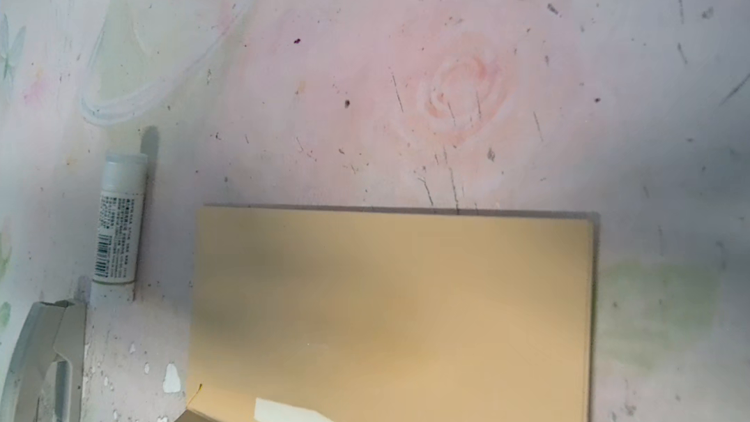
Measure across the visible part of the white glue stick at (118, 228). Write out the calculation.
Real size ≈ 9.0 cm
Opposite edges: (110, 299), (127, 154)
Size in the image = √((127 − 110)² + (299 − 154)²) = 146 px
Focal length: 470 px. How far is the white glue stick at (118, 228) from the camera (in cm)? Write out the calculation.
Distance from the camera = focal length × real size ÷ size in the image = 470 × 9.0 ÷ 146 = 29.0 cm
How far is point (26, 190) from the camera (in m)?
0.486
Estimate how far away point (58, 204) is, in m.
0.427
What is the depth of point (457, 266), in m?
0.172
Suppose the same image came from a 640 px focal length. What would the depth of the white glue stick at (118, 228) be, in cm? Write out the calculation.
Distance from the camera = focal length × real size ÷ size in the image = 640 × 9.0 ÷ 146 = 39.5 cm
